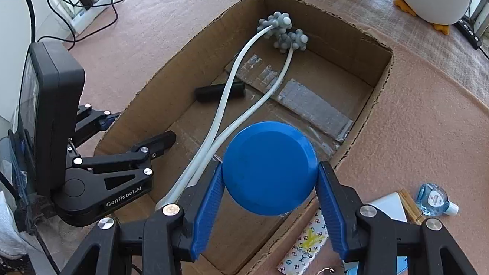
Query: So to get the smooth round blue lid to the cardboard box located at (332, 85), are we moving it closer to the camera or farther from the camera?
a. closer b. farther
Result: b.
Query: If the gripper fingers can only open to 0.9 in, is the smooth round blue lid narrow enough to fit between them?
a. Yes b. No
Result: b.
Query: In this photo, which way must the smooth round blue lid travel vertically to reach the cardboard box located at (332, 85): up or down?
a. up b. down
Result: a.
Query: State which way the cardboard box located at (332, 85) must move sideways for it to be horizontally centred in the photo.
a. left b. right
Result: a.
